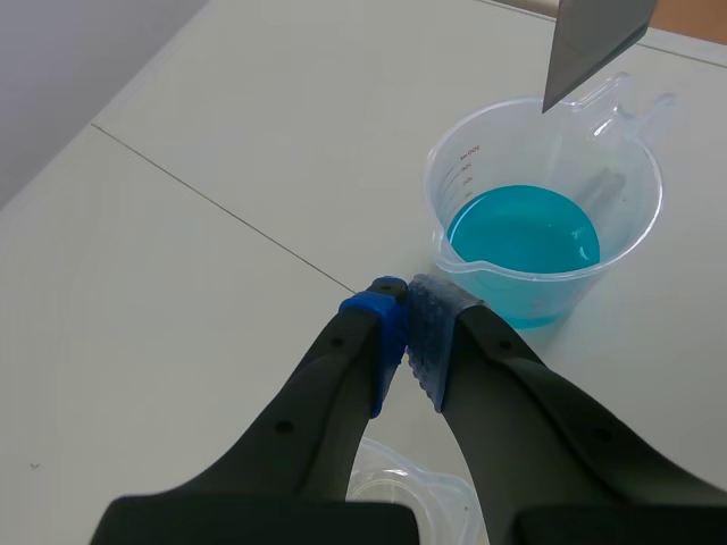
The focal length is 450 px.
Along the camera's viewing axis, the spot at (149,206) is three hundred forty-two millimetres out.
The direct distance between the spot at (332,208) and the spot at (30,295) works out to two hundred forty millimetres.
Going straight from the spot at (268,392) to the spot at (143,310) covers one hundred thirteen millimetres.
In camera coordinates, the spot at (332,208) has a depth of three hundred four millimetres.
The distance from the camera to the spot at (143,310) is three hundred five millimetres.
